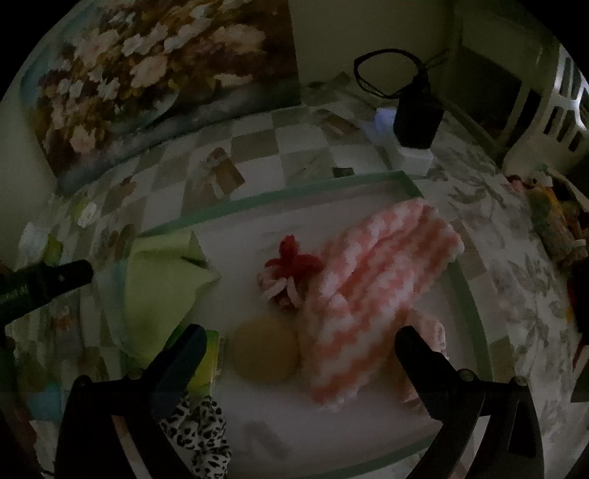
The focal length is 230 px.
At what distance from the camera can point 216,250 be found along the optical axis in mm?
197

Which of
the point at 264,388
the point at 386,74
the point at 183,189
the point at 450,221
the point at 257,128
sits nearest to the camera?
the point at 264,388

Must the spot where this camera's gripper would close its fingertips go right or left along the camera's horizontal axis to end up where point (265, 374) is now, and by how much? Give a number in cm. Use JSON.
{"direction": "left", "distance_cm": 2.3}

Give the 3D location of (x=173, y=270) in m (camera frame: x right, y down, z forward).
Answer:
(-0.090, 0.008, 0.145)

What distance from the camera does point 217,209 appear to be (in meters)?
0.194

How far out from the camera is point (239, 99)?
288 millimetres

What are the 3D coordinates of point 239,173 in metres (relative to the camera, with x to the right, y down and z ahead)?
(-0.067, -0.098, 0.240)

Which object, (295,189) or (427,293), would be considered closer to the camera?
(427,293)

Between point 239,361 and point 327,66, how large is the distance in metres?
0.482

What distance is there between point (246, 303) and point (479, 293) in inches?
8.26

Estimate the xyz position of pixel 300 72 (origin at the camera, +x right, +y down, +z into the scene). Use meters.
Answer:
(0.005, -0.358, 0.326)

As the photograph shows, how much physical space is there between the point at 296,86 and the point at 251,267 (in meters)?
0.301

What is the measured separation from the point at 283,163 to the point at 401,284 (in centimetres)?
18.0

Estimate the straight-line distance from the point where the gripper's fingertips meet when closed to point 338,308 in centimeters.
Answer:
2.5

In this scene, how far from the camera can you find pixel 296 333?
155 millimetres

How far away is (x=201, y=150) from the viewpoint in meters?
0.272

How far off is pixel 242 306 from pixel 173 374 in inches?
4.07

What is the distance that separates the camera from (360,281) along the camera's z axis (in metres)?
0.151

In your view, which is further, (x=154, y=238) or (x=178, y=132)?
(x=178, y=132)

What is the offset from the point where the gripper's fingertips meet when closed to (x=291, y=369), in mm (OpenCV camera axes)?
(-6, 38, 13)

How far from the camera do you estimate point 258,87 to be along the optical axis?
10.98 inches

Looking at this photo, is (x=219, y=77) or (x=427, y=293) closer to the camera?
(x=427, y=293)

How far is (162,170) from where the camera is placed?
0.266 metres

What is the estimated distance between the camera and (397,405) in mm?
132

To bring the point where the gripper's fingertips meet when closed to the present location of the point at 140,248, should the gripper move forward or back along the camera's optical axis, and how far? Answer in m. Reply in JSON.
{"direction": "back", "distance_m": 0.020}

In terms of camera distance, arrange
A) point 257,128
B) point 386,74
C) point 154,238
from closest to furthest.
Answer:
1. point 154,238
2. point 257,128
3. point 386,74

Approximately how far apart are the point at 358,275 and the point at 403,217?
6.2 centimetres
